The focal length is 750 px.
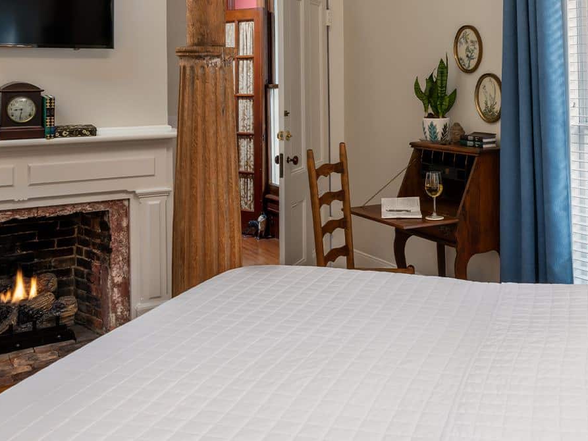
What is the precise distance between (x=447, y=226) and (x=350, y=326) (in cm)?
218

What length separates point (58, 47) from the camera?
150 inches

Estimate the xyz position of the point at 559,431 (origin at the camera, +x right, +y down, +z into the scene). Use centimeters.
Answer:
(41, 32, 112)

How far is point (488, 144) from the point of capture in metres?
3.71

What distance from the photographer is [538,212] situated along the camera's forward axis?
11.5ft

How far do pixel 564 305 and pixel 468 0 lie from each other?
2637 millimetres

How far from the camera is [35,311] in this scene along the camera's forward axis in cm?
405

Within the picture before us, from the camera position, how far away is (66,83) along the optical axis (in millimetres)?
3906

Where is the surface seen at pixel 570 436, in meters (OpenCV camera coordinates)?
(0.42, 0.33, 1.10)

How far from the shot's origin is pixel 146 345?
1.60 metres

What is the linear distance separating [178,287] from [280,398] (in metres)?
1.01

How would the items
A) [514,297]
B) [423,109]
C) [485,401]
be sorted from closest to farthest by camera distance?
[485,401]
[514,297]
[423,109]

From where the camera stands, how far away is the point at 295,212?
4694mm

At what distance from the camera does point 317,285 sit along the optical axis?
2.02m

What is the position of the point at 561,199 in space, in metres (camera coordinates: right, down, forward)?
(1.24, -0.10, 3.40)

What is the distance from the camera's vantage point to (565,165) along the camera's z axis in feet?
11.1

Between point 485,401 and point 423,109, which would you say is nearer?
point 485,401

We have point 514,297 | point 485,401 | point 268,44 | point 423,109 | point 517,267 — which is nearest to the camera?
point 485,401

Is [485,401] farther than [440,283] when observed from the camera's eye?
No

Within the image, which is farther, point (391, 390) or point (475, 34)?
point (475, 34)

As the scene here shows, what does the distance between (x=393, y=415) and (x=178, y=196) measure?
45.3 inches

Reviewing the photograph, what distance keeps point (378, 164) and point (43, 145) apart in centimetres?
211

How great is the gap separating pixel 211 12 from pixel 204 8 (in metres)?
0.02
